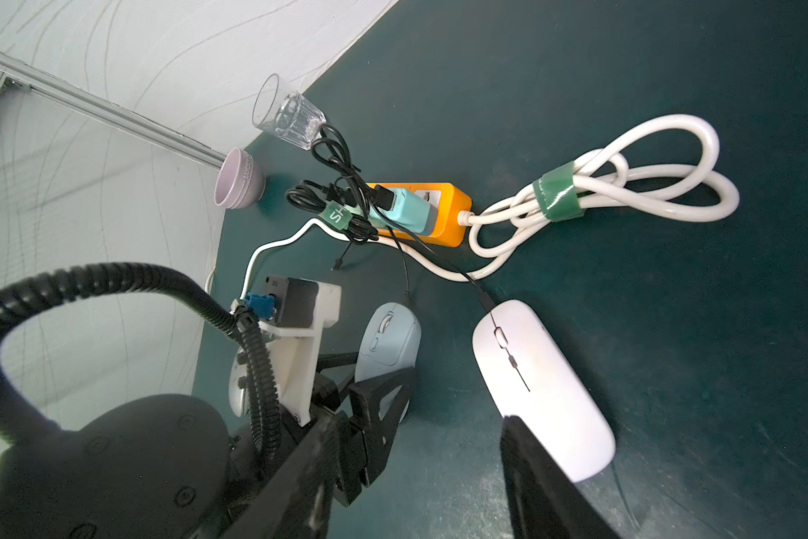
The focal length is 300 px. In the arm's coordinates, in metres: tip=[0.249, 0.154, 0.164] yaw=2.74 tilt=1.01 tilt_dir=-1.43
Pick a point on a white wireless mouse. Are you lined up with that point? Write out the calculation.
White wireless mouse: pixel (537, 389)
Where the gripper would land if lowered straight down: (549, 410)
Gap right in the picture ≈ -0.007 m
Gap up in the picture ≈ 0.011 m
Picture right, in the arm's axes = (cos(yaw), sin(yaw)) = (cos(2.74), sin(2.74)) = (-0.920, 0.391)
Picture up, in the arm's axes = (-sin(yaw), cos(yaw)) = (-0.391, -0.920)
Move = gap right × picture right + gap up × picture up = -0.007 × (-0.920, 0.391) + 0.011 × (-0.391, -0.920) = (0.002, -0.013) m
New position = tip + move = (0.249, 0.154) + (0.002, -0.013) = (0.251, 0.141) m
Length of the move = √(0.002² + (-0.013)²) = 0.013 m
Lined up (within 0.02 m)? 0.013 < 0.02, so yes
